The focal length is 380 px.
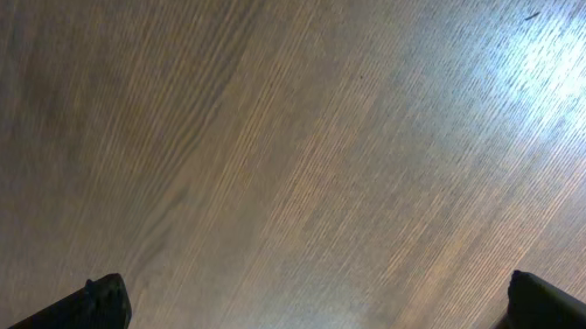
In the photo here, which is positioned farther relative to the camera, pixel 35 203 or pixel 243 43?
pixel 35 203

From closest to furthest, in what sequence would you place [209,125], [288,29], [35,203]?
[288,29] < [209,125] < [35,203]

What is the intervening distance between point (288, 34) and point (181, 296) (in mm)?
243

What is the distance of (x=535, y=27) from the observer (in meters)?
0.253

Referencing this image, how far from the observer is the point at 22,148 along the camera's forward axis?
0.295 meters

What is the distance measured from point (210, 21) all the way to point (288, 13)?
5.4 centimetres

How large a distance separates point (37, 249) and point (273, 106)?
9.30 inches

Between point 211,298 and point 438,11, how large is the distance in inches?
11.65

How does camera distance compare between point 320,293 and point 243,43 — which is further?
point 320,293

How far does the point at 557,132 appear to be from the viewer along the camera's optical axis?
0.279m

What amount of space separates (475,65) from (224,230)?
0.759 feet

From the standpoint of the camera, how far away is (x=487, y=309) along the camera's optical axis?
34.1 cm

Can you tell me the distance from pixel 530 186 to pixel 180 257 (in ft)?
0.968

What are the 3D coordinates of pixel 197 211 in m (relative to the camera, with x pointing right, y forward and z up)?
(-0.077, 0.311, -0.038)

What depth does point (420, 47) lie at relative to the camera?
0.854 feet

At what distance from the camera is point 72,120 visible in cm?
28.6

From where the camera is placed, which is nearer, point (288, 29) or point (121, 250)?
point (288, 29)

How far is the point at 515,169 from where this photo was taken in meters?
0.291

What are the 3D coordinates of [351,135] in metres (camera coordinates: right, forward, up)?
(0.045, 0.285, 0.022)

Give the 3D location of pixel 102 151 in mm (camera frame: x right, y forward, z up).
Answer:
(-145, 295, 10)

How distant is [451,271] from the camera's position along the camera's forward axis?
0.326 meters

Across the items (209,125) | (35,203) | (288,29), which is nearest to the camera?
(288,29)

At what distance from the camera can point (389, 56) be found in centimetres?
26.3
